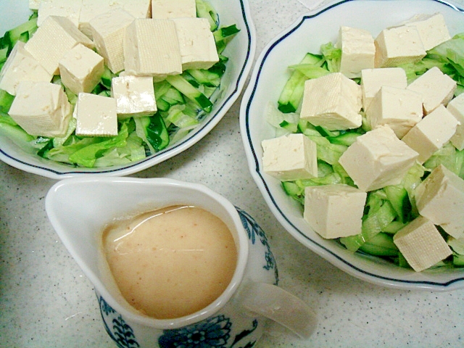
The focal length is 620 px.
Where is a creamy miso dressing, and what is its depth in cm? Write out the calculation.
Position in the image: (171, 260)
Edges: (107, 260), (235, 260)
Span in the image = 235 − 107 = 128 px
Real span ≈ 4.9 cm
Distance from the camera = focal length × real span / span in the image = 620 × 4.9 / 128 = 23.7 cm
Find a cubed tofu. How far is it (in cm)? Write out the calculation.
Position in the image: (378, 159)
Edges: (344, 168), (415, 151)
Span in the image = √((415 − 344)² + (168 − 151)²) = 73 px
Real span ≈ 2.9 cm
Distance from the camera = focal length × real span / span in the image = 620 × 2.9 / 73 = 24.6 cm
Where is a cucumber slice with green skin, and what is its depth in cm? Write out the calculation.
Position in the image: (296, 86)
Edges: (282, 112), (312, 54)
Span in the image = √((312 − 282)² + (112 − 54)²) = 65 px
Real span ≈ 3.0 cm
Distance from the camera = focal length × real span / span in the image = 620 × 3.0 / 65 = 28.6 cm
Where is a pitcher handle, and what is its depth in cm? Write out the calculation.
Position in the image: (279, 307)
Edges: (243, 288), (315, 326)
Span in the image = √((315 − 243)² + (326 − 288)²) = 81 px
Real span ≈ 2.8 cm
Distance from the camera = focal length × real span / span in the image = 620 × 2.8 / 81 = 21.4 cm
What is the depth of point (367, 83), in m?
0.27
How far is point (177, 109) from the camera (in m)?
0.29
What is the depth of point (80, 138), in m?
0.29
